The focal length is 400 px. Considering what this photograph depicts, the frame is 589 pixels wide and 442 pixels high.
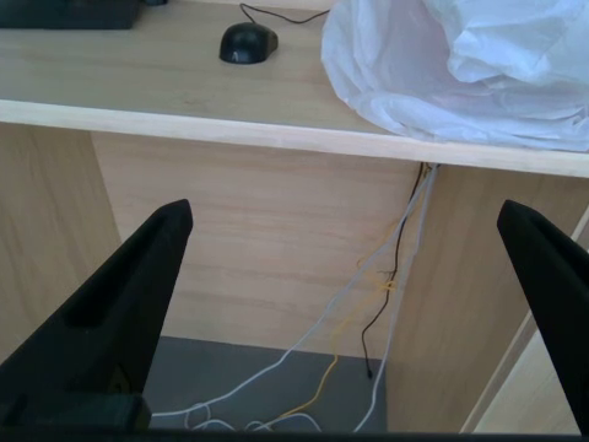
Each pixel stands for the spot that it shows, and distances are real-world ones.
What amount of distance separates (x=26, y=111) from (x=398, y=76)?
24.5cm

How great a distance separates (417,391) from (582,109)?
2.090 feet

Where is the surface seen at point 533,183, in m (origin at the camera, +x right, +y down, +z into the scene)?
(0.241, -0.038, 0.390)

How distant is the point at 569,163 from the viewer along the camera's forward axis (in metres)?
0.26

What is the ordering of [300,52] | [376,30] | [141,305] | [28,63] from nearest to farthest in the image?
1. [141,305]
2. [376,30]
3. [28,63]
4. [300,52]

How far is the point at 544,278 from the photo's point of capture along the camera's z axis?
102mm

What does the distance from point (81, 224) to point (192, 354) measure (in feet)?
1.65

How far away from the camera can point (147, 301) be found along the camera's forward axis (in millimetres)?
98

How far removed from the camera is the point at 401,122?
10.40 inches

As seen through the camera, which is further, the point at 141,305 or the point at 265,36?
the point at 265,36

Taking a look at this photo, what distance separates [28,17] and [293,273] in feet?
2.22

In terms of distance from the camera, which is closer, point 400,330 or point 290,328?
point 400,330

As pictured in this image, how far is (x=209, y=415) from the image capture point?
39.81 inches

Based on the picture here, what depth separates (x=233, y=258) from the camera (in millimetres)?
964

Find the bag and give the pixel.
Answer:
(503,62)

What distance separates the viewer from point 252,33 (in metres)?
0.39

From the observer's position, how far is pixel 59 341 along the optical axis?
0.253 ft

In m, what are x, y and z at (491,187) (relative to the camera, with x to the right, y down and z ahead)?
(0.245, -0.042, 0.485)
